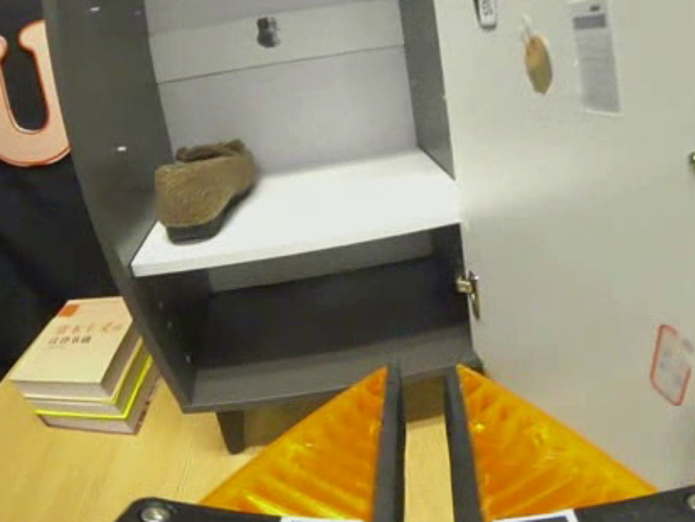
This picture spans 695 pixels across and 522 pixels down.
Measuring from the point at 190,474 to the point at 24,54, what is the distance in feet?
2.55

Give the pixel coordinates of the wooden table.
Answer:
(27, 494)

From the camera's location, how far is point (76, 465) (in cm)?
62.6

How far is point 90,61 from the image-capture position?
1.484 feet

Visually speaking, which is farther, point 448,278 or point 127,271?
point 448,278

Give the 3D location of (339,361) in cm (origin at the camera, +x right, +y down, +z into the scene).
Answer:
(-1.1, 13.1, 61.5)

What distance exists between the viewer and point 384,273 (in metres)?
0.79

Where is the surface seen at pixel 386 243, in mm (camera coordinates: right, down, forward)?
(56, -29, 801)

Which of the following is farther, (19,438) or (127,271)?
(19,438)

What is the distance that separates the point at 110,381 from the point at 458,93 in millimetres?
578

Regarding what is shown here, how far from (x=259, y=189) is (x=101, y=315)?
36.0 cm

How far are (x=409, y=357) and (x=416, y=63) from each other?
418 mm

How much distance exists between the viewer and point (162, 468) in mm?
626

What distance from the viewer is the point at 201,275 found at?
0.76 meters

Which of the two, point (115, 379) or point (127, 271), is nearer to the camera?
point (127, 271)

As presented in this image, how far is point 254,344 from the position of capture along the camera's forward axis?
0.67 m

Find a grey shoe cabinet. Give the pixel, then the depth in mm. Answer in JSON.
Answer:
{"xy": [103, 73], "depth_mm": 488}

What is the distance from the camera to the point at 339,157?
0.77 m

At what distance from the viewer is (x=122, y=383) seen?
2.260 ft
